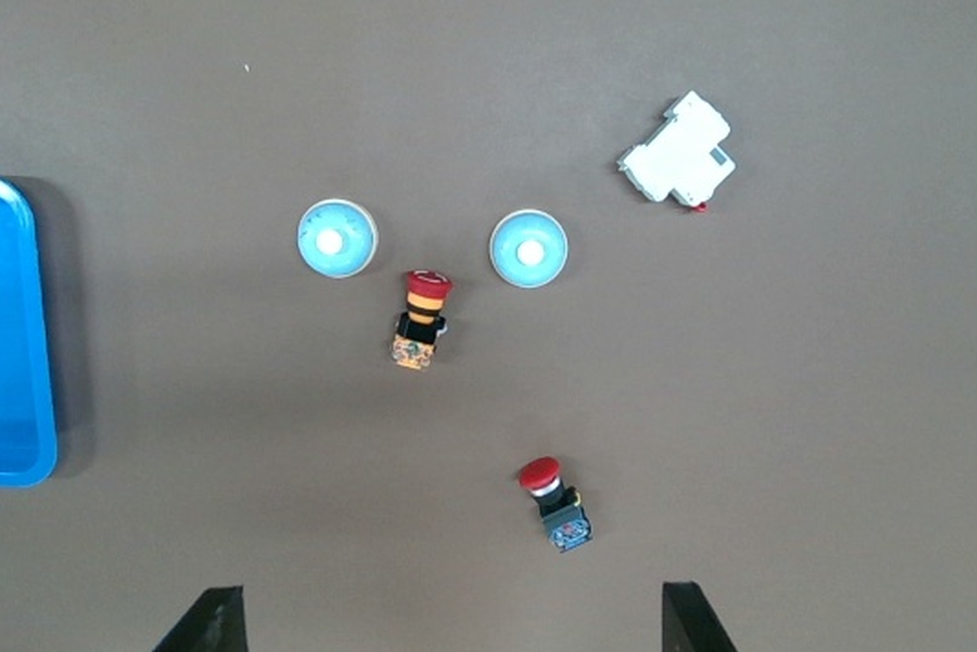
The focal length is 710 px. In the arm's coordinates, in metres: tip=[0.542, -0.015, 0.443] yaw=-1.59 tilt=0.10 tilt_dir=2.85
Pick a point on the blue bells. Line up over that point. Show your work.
Blue bells: pixel (339, 239)
Spot straight below the gripper: (496, 297)
Error right in the picture: about -0.120 m
Error up in the picture: about 0.054 m
Picture right, in the arm's axes = (cos(yaw), sin(yaw)) = (cos(-1.59), sin(-1.59)) = (-0.019, -1.000)
Picture up, in the arm's axes = (-sin(yaw), cos(yaw)) = (1.000, -0.019)
Move = error right * picture right + error up * picture up = -0.120 * (-0.019, -1.000) + 0.054 * (1.000, -0.019) = (0.056, 0.119) m
Goal = tip + move = (0.542, -0.015) + (0.056, 0.119) = (0.598, 0.104) m
Distance to move = sqrt(0.056^2 + 0.119^2) = 0.132 m
Lined up already (within 0.02 m)? 0.132 >= 0.02, so no
